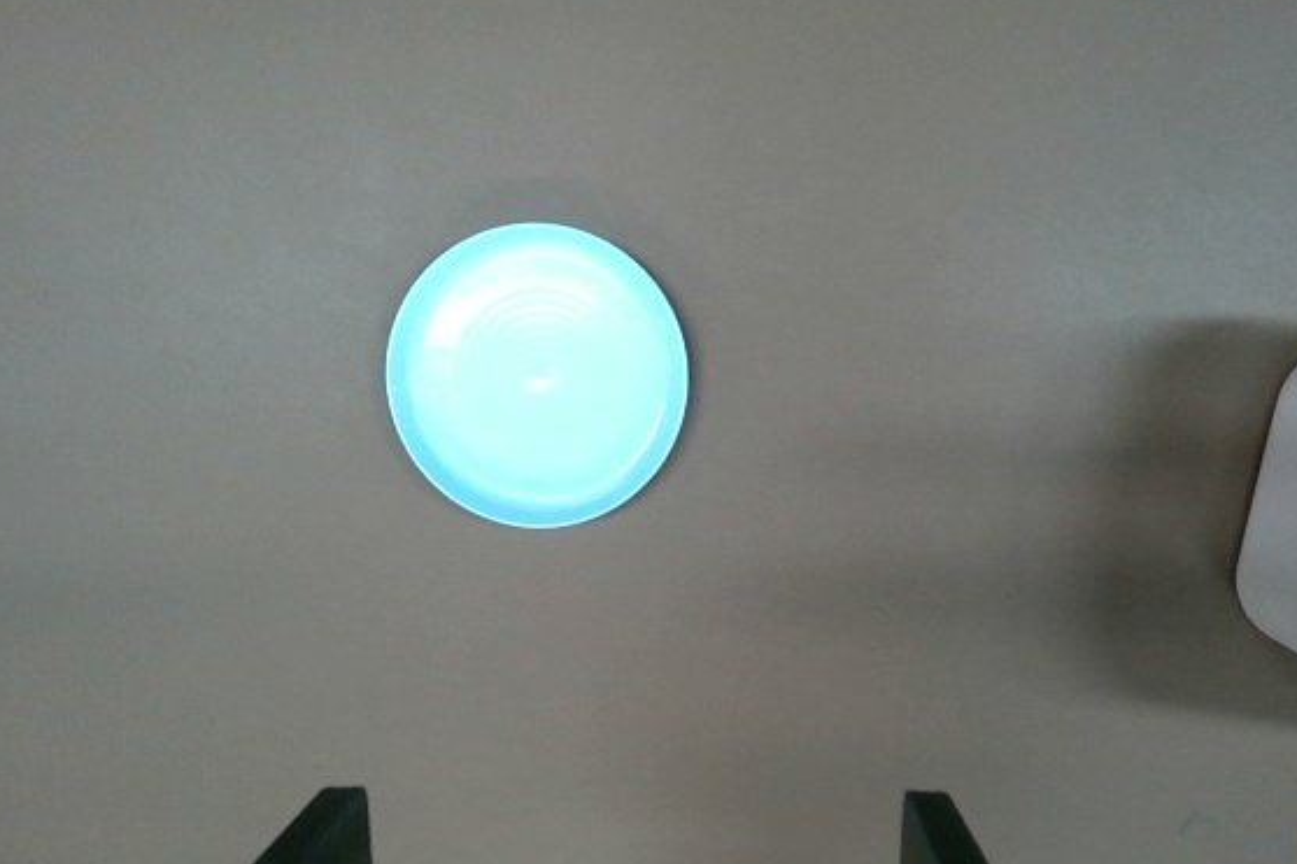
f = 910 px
1. Judging by the image, how wide do you think the light blue plate @ <536, 364> is?
Approx. 18.6 cm
2. What's the depth to the light blue plate @ <536, 364>?
Approx. 56.4 cm
